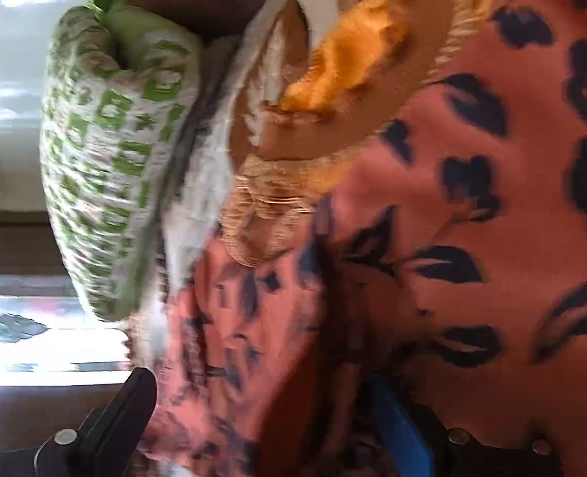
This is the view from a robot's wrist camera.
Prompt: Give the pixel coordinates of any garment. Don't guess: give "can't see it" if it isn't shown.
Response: [487, 229]

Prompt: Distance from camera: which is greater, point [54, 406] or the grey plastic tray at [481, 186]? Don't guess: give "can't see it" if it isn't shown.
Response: can't see it

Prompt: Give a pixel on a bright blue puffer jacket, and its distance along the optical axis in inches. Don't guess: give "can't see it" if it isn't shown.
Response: can't see it

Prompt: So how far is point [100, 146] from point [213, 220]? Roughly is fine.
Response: 6 inches.

